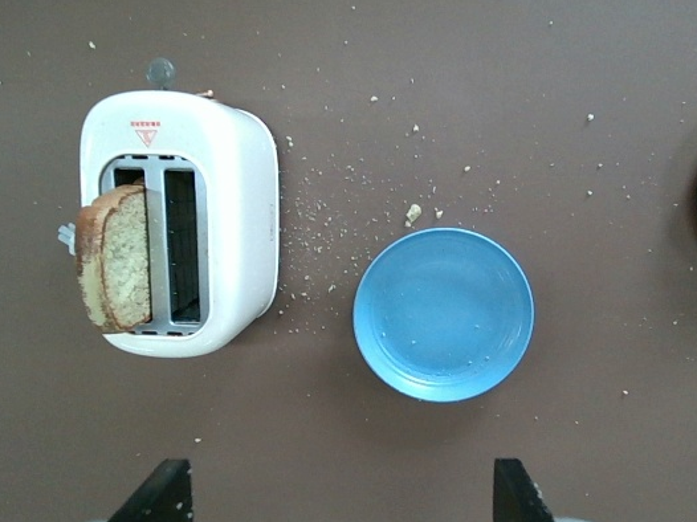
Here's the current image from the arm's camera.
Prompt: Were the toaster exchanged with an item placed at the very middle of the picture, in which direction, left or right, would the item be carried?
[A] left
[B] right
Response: A

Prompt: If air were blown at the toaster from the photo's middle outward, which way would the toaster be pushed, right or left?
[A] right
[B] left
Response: B

